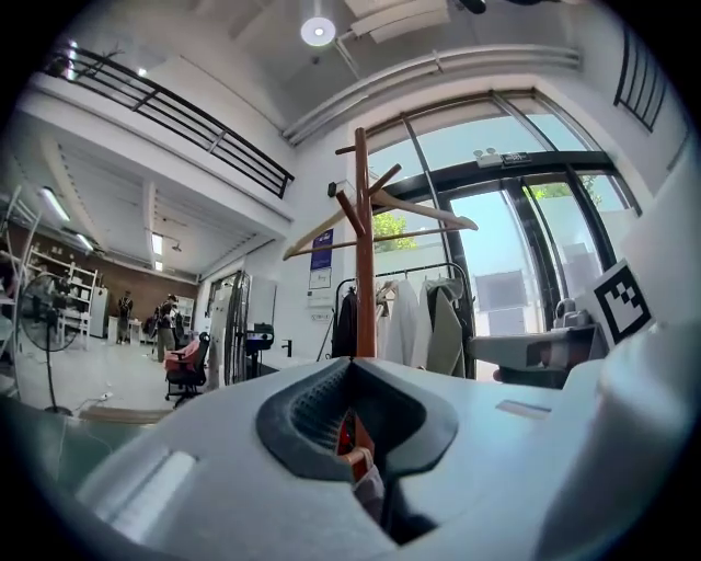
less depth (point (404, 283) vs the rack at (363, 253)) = rack at (363, 253)
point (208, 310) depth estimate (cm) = 367.0
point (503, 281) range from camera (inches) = 43.4
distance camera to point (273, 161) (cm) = 232.3
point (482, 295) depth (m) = 1.175
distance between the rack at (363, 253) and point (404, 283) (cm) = 85.5
